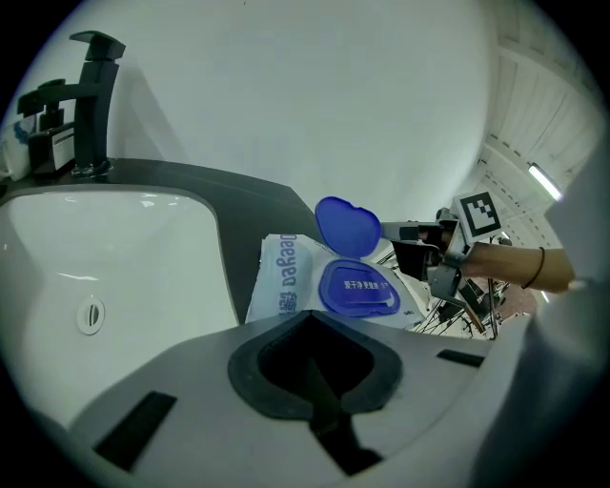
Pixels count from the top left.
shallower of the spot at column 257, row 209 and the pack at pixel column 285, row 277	The pack at pixel column 285, row 277.
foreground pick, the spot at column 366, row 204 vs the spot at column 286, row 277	The spot at column 286, row 277.
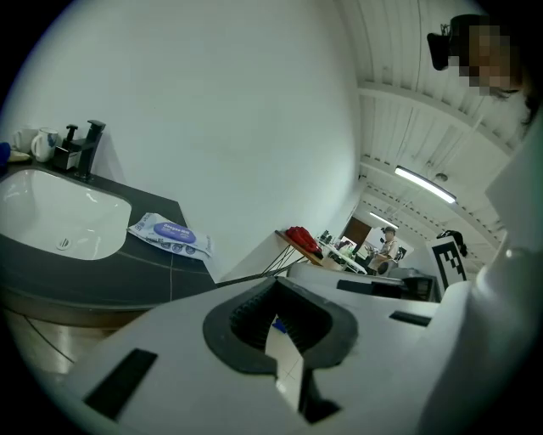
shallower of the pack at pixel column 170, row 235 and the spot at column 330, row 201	The pack at pixel column 170, row 235.
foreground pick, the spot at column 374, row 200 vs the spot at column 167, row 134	The spot at column 167, row 134.
